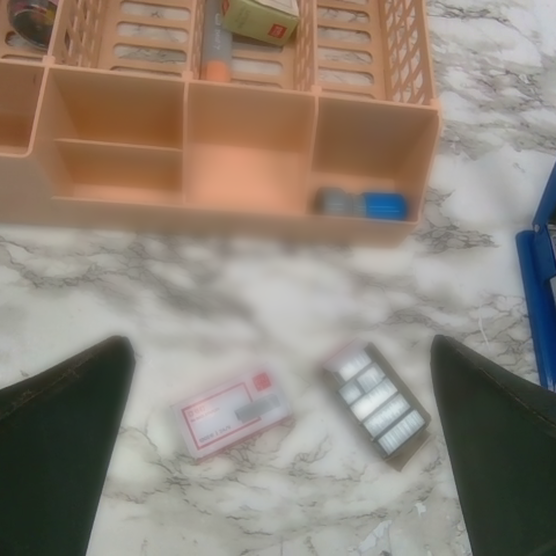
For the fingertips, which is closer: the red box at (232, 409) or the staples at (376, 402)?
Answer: red box
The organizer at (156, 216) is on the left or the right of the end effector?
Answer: left
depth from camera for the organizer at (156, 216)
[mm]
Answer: 338
